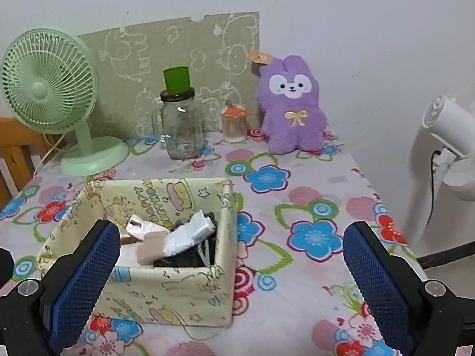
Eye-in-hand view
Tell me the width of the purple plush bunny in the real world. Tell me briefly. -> The purple plush bunny: about 119 mm.
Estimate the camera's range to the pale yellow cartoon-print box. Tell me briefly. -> 255 mm from the camera.
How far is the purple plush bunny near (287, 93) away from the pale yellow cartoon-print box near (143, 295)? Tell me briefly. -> Approximately 477 mm.
